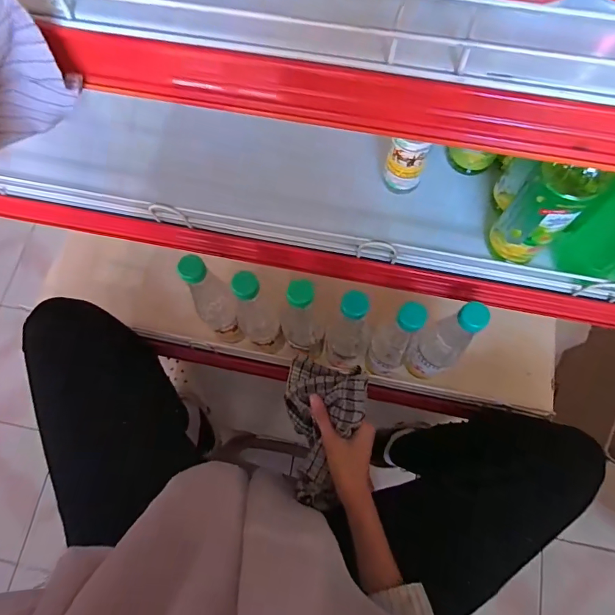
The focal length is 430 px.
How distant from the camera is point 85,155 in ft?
1.806

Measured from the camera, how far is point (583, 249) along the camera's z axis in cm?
43.7

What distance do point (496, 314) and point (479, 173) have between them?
33.3cm

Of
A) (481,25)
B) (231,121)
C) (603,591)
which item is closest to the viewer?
(481,25)

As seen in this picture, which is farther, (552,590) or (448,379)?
(552,590)

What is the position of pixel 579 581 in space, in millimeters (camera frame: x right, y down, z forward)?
(584, 588, 917)

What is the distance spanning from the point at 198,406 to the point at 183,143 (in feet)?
1.849

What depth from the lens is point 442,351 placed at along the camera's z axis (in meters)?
0.543

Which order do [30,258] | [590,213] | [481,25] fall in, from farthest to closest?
1. [30,258]
2. [590,213]
3. [481,25]

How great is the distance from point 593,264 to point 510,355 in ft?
1.073

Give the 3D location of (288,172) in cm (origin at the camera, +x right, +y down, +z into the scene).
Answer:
(-2.4, -17.3, 54.8)

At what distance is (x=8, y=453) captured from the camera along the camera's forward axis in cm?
111.7

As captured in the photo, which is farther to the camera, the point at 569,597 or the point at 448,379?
the point at 569,597

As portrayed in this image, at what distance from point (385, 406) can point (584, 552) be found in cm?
54.9

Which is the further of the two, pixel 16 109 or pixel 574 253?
pixel 574 253

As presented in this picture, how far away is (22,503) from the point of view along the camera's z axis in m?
1.096

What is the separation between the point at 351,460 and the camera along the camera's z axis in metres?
0.505

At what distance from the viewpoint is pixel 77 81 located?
0.277 m

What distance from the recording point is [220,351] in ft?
2.266

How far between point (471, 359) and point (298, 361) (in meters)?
0.400

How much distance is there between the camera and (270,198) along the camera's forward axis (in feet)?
1.827

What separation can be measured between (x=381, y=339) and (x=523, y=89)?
0.367 metres

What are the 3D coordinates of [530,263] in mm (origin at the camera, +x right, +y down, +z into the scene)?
(248, -49, 474)
